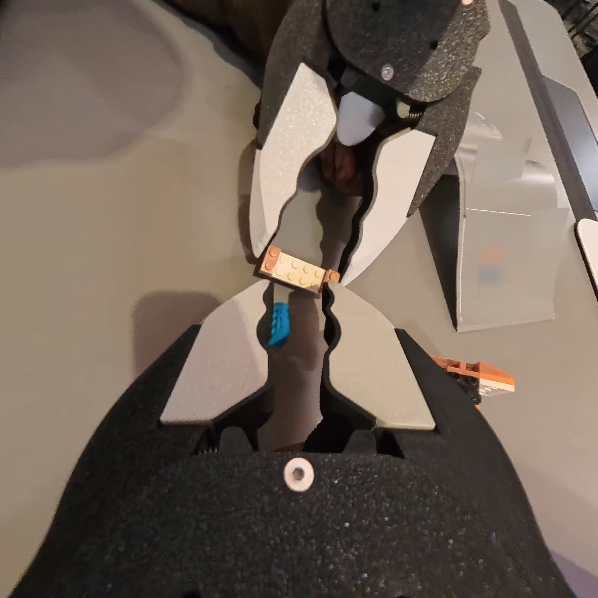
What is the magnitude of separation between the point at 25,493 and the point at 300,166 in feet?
0.633

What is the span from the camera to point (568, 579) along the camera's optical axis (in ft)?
0.565

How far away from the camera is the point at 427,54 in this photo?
0.113 meters

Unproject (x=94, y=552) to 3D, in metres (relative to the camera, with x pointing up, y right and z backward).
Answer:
(-0.040, -0.033, -0.040)

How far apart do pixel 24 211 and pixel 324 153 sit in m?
0.188

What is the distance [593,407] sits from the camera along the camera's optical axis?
227 millimetres

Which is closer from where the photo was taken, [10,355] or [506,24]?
[10,355]

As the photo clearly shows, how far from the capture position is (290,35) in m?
0.109

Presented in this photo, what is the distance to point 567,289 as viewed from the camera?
0.866 ft

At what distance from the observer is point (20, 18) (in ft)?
0.552

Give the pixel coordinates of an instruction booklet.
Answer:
(505, 258)

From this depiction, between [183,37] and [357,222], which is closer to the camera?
[357,222]

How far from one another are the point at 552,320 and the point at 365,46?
0.286 m

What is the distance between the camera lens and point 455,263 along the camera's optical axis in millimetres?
226

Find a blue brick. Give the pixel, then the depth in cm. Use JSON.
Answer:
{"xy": [279, 326], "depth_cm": 15.0}

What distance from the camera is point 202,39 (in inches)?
8.32

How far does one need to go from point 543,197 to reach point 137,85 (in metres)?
0.347

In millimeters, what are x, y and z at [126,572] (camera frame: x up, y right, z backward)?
(-42, -26, -38)
